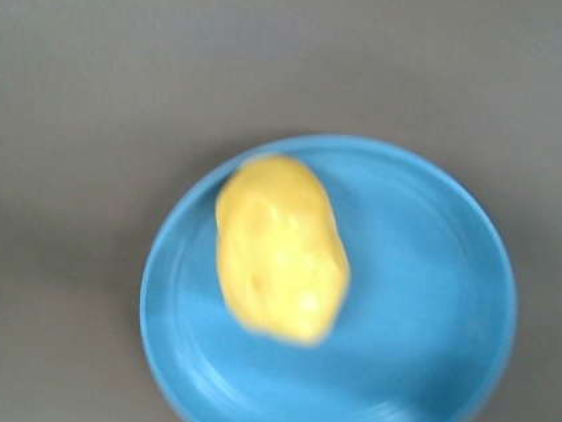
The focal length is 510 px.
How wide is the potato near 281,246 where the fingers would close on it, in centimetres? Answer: 5.8 centimetres or so.
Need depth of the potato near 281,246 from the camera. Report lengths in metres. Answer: Looks like 0.222 metres.
